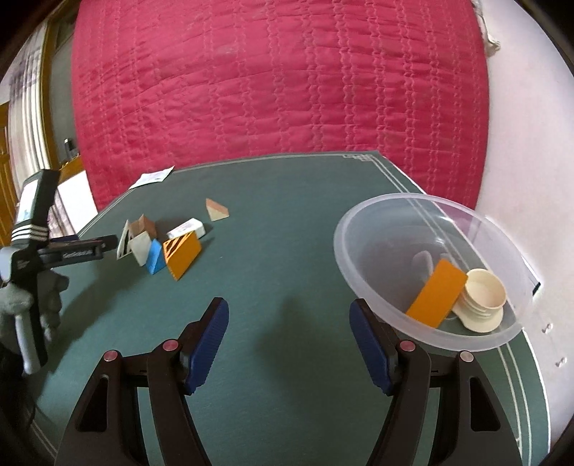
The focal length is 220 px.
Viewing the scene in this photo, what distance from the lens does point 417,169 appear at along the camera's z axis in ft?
2.017

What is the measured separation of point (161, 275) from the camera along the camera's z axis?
23.2cm

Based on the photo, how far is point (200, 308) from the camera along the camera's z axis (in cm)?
19.0

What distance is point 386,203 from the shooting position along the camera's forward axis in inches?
10.07

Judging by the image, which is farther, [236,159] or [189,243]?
[236,159]

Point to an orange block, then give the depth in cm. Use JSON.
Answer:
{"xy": [437, 292], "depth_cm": 14.2}

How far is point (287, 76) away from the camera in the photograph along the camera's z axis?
50.0 centimetres

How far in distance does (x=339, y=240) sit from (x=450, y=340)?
12.9 centimetres

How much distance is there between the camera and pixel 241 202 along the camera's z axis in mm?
361

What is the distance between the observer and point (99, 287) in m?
0.218

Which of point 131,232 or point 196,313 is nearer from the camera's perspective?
point 196,313

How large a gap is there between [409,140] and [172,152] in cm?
77.6

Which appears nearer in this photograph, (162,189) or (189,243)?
(189,243)

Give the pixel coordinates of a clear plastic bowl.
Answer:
(362, 229)

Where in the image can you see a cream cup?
(482, 296)

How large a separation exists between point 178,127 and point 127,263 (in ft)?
1.775

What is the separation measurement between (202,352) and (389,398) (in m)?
0.123

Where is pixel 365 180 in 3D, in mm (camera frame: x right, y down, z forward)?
(151, -122, 399)

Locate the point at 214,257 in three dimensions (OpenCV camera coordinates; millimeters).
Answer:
(-86, 17, 251)

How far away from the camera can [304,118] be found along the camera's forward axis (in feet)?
1.882
